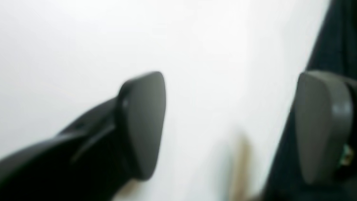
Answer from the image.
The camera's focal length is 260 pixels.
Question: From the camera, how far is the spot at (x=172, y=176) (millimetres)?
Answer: Roughly 143 millimetres from the viewpoint.

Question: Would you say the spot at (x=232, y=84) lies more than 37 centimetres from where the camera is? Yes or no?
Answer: No

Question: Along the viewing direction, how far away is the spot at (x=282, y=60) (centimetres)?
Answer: That's 16.5 centimetres.

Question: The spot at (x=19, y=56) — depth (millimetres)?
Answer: Close to 125 millimetres.

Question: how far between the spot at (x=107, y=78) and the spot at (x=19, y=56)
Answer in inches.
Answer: I'd say 1.4 inches.

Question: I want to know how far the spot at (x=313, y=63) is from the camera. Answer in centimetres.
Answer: About 17.4 centimetres from the camera.

